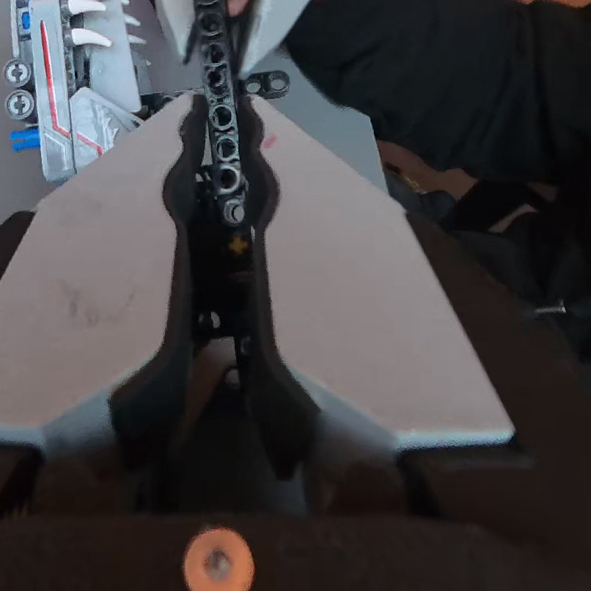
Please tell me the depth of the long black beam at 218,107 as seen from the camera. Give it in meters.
0.122

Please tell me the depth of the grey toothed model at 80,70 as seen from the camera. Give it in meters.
0.128

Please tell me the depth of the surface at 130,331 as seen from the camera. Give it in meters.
0.077

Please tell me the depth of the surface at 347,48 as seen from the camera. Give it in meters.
0.341

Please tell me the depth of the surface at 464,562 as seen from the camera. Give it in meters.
0.059

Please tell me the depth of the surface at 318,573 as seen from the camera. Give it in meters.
0.057

